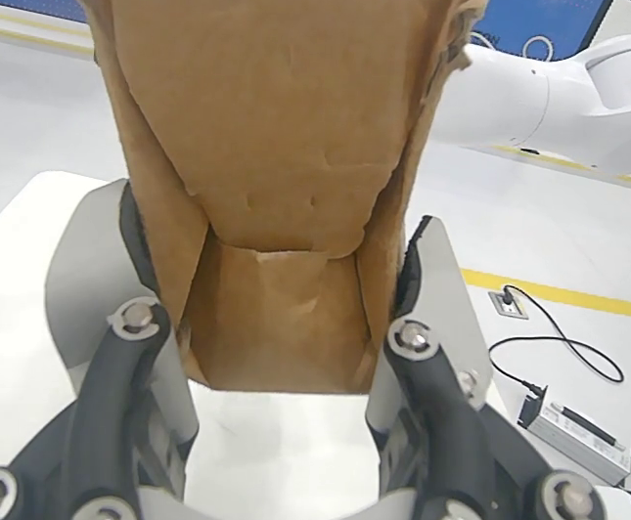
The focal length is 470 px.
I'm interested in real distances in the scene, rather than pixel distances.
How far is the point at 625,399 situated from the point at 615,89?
145.1 centimetres

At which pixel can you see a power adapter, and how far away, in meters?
(577, 426), 1.278 meters

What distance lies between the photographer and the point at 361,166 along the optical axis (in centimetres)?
10.0

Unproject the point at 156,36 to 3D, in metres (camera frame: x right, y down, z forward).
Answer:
(-0.029, -0.040, 0.080)

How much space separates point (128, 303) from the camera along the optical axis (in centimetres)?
9.0

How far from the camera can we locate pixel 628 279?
7.101 ft

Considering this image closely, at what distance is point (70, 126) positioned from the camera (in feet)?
6.25

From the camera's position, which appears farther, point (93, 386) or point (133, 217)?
point (133, 217)

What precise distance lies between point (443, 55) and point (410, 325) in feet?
0.17

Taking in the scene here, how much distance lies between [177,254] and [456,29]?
0.247ft

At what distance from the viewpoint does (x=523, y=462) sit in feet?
0.27

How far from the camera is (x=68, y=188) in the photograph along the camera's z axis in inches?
23.18

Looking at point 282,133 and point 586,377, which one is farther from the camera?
point 586,377

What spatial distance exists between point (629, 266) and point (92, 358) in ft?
8.72

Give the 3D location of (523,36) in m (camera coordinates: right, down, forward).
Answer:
(1.274, -1.359, 2.808)

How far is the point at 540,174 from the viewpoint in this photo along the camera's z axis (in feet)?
9.71

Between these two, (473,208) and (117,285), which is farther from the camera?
(473,208)

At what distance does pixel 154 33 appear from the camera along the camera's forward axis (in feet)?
0.26
